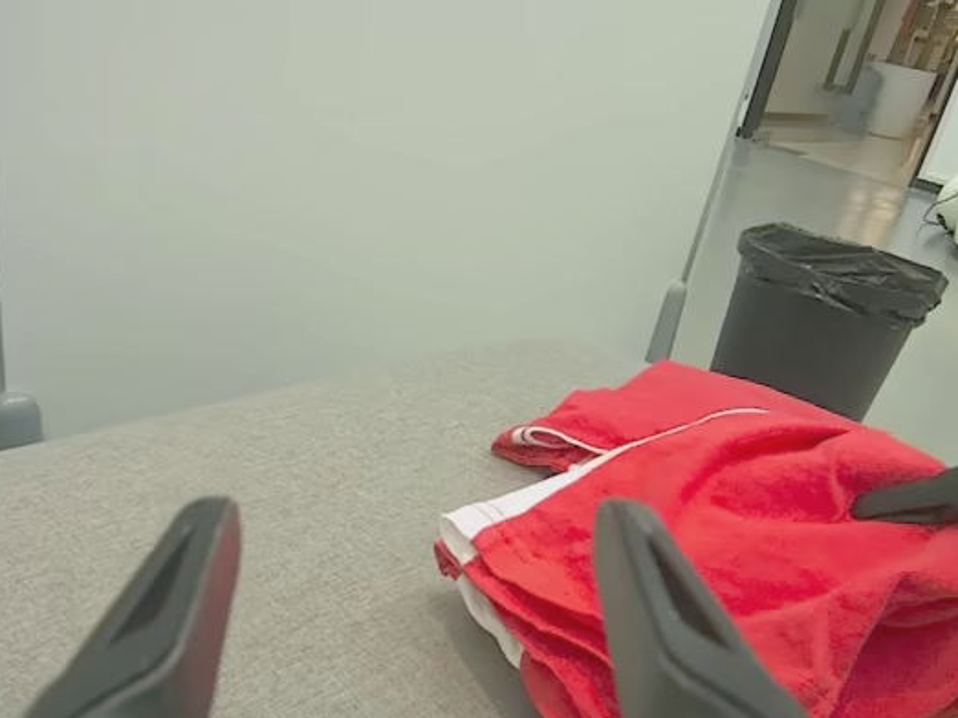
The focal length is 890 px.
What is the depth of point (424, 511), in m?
0.42
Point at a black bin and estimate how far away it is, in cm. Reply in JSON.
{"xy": [827, 317], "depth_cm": 119.6}
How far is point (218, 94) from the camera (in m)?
0.72
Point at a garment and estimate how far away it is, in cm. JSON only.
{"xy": [772, 563], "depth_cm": 28.2}
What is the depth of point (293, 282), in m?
0.85
